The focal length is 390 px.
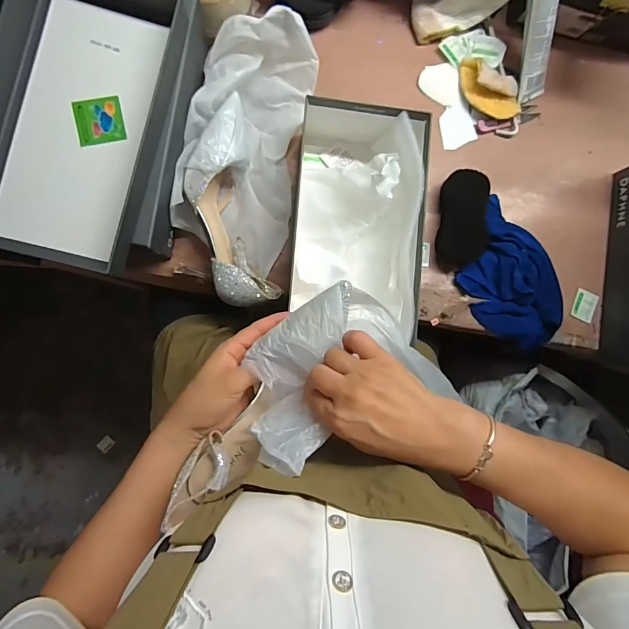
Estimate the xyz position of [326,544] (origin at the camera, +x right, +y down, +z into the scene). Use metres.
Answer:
(0.008, 0.146, 0.246)

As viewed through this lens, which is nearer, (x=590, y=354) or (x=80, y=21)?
(x=80, y=21)

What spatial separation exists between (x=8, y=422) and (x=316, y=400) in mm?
1223

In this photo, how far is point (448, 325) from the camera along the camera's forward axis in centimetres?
56.1

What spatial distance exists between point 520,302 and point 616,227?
196 millimetres

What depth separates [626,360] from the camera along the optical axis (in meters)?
0.533

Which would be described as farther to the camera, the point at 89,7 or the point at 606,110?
the point at 606,110

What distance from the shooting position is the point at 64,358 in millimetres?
1209

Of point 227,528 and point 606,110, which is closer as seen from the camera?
point 227,528

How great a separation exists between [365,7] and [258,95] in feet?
0.699

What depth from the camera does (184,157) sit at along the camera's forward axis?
469mm

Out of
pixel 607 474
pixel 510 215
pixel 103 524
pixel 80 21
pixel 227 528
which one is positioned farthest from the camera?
pixel 510 215

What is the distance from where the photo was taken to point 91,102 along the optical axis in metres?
0.426

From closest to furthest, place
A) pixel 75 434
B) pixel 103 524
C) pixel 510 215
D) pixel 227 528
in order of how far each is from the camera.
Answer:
pixel 227 528 → pixel 103 524 → pixel 510 215 → pixel 75 434

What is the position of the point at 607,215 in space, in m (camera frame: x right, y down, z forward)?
(0.446, -0.150, 0.588)

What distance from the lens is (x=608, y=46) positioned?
1.888 ft

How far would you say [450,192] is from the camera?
1.790 feet

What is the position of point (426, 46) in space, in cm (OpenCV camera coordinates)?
(16.3, -39.1, 56.2)

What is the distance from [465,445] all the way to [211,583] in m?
0.198

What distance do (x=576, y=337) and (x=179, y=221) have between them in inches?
23.41

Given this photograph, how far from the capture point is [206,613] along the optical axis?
0.205 metres

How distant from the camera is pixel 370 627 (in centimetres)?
20.2

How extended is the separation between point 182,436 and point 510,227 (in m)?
0.509
